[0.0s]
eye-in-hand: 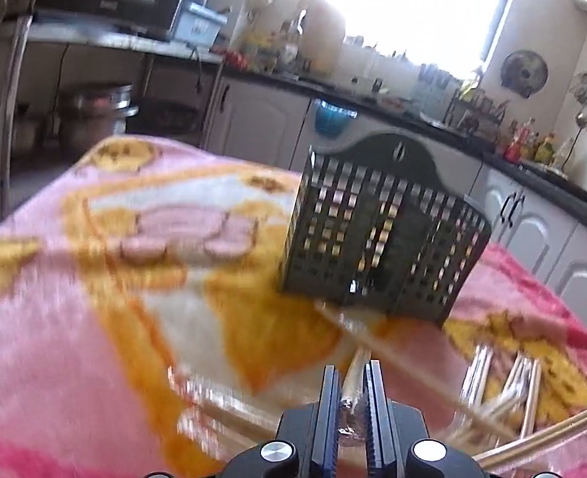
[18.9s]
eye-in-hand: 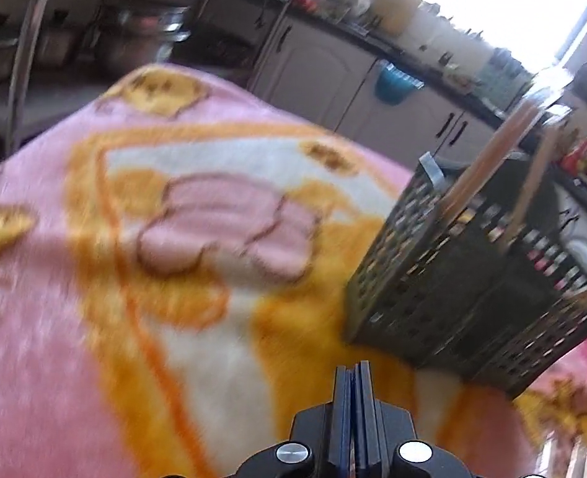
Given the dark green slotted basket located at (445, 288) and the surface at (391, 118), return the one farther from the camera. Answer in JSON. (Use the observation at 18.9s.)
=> {"estimate": "surface at (391, 118)"}
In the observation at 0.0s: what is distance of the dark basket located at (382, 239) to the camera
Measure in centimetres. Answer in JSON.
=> {"estimate_cm": 34.4}
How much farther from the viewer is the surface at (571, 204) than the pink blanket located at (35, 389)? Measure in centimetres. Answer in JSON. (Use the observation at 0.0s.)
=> {"estimate_cm": 67.0}
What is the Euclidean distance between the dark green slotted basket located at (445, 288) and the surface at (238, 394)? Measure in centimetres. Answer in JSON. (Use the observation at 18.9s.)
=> {"estimate_cm": 14.0}
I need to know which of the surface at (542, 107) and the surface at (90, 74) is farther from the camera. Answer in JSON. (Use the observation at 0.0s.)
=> {"estimate": "surface at (542, 107)"}
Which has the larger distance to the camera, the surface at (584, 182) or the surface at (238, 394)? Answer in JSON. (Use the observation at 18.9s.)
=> {"estimate": "surface at (584, 182)"}
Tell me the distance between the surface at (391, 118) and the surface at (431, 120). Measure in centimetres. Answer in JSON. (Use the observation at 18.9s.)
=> {"estimate_cm": 16.6}
